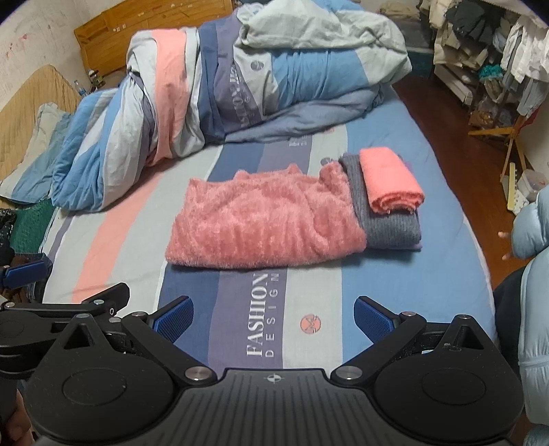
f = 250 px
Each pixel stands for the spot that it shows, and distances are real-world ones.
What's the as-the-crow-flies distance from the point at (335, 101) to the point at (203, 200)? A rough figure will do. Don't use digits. five hundred sixty-eight millimetres
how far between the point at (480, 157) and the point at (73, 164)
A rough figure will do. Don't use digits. two thousand three hundred sixty-nine millimetres
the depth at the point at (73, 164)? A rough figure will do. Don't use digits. six hundred ninety-eight millimetres
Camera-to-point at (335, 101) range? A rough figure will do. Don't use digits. seven hundred sixty-seven millimetres
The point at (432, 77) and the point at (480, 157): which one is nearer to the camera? the point at (480, 157)
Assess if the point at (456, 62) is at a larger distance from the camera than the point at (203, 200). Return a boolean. true
